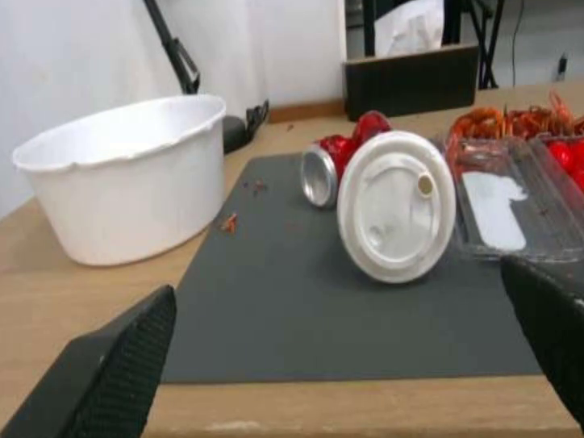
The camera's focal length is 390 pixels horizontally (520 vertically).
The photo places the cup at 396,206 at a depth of 30 cm.
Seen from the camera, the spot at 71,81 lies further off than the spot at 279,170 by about 31 cm.
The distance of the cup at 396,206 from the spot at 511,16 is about 275 cm.
